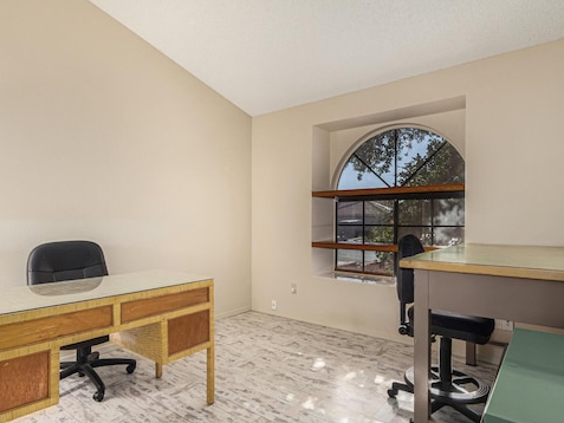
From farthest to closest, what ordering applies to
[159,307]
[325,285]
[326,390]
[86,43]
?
[325,285] > [86,43] > [326,390] > [159,307]

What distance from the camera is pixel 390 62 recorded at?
9.87 feet

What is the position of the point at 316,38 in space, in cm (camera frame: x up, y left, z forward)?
(142, -28, 289)

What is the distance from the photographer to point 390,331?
10.7 feet

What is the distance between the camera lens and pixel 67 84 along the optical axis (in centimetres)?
281

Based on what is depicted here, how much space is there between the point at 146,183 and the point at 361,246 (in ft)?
7.29

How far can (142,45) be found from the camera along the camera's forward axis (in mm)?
3325

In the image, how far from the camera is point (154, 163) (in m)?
3.40

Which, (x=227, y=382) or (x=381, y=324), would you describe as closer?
(x=227, y=382)

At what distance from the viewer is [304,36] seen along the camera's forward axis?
2.90 m

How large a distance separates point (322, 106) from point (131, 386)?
122 inches

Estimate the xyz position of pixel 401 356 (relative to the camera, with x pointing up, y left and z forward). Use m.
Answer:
(-1.20, -0.99, 2.88)

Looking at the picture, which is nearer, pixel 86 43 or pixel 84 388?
pixel 84 388

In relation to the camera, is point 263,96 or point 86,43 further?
point 263,96

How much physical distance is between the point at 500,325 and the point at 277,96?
2993 mm

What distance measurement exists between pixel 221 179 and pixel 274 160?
0.68 metres

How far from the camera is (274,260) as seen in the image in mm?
4149

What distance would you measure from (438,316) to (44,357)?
203 centimetres

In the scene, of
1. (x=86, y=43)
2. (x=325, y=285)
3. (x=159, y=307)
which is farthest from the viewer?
(x=325, y=285)

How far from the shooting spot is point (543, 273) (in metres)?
1.34

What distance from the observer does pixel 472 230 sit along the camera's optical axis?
2824 mm

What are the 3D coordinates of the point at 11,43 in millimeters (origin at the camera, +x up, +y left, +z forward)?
(1234, 1989, 2509)

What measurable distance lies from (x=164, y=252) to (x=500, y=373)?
3067mm
